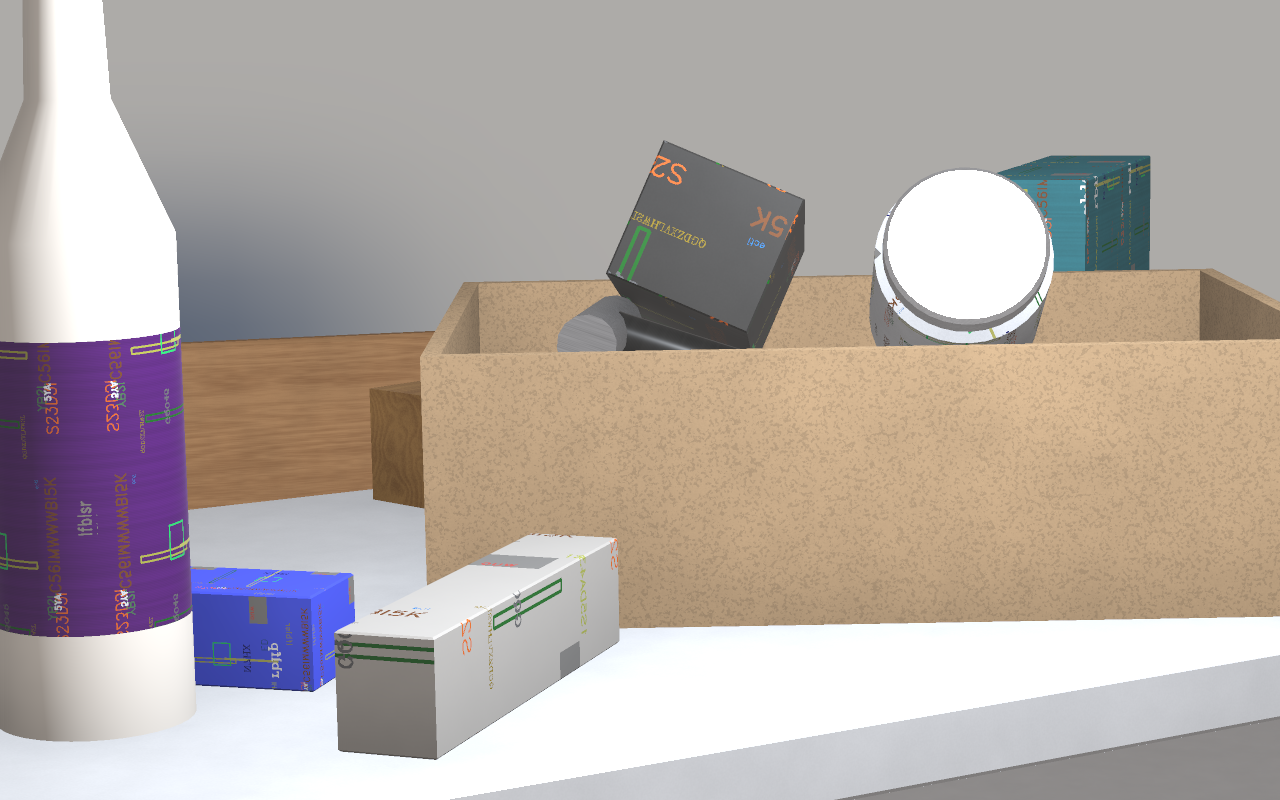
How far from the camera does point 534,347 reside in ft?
4.818

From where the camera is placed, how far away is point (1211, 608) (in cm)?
119.2

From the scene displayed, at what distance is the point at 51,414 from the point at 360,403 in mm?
1907

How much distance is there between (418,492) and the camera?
58.16 inches

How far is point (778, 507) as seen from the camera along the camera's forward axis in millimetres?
1185

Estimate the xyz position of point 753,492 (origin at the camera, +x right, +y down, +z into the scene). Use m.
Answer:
(0.049, 0.040, 1.184)

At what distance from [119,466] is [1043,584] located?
409 mm

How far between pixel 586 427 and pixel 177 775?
0.896ft

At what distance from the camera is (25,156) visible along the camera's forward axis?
1011 mm

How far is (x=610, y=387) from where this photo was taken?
1177mm

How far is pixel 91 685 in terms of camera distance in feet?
3.362

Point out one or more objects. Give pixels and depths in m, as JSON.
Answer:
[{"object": "box", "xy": [709, 249], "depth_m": 1.227}]

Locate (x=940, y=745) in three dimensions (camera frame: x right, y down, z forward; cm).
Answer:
(11.5, 13.2, 105.4)

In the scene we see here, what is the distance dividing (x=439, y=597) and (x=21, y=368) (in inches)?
7.03

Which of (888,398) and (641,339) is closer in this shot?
(888,398)

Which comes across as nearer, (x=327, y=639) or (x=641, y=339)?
(x=327, y=639)

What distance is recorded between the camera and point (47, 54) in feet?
3.321

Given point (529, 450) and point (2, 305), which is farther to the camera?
point (529, 450)
